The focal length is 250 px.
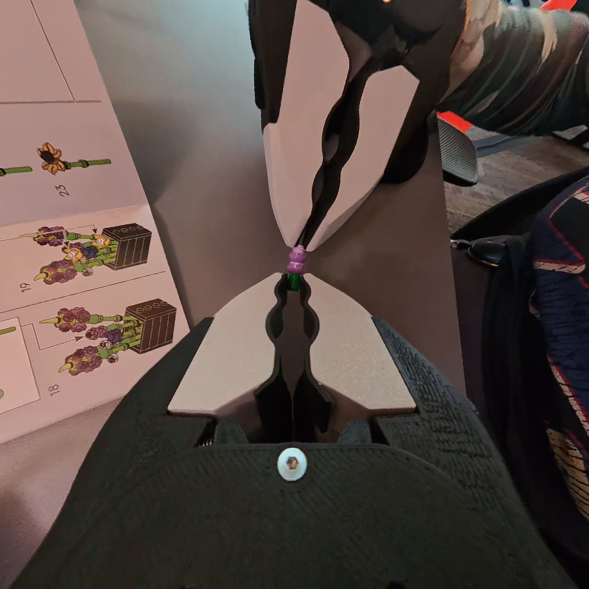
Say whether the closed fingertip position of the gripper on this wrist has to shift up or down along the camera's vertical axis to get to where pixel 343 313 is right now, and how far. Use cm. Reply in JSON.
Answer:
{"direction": "down", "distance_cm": 1.7}

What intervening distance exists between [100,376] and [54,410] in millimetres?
21

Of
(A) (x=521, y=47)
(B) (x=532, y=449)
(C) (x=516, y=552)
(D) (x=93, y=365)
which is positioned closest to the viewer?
(C) (x=516, y=552)

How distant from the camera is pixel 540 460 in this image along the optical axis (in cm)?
16.3

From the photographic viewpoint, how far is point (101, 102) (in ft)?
0.383

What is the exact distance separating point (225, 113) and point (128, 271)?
0.458ft

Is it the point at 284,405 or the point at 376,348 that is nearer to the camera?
the point at 376,348

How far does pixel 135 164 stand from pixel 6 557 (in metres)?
0.195

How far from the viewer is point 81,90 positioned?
0.368ft

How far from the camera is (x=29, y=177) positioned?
4.69 inches

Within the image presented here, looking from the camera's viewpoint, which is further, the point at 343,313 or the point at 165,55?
the point at 165,55

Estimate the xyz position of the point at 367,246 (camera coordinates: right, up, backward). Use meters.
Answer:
(0.056, 0.036, -0.187)

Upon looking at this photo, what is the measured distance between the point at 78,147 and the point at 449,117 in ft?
3.950

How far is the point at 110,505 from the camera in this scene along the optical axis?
44 mm

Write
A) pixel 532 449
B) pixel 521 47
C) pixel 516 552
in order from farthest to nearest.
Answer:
pixel 521 47, pixel 532 449, pixel 516 552

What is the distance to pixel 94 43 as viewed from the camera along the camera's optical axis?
0.171m

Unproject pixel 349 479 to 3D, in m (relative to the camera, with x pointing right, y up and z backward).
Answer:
(0.011, -0.035, -0.047)

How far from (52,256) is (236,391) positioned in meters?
0.130

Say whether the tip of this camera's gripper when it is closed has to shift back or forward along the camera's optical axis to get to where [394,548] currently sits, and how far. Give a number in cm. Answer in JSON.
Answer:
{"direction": "back", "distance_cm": 10.4}

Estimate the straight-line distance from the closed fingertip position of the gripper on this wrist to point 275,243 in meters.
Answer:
0.037

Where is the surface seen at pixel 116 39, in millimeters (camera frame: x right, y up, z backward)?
(-128, 183, -177)

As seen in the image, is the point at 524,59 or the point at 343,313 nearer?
the point at 343,313

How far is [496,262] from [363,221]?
0.135m

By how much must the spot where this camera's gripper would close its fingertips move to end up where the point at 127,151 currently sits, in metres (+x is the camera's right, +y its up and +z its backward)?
(-0.088, 0.066, 0.013)

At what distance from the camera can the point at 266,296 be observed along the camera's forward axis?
10.6cm

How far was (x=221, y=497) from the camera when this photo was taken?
0.045 metres

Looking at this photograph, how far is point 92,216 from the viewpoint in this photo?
5.38 inches
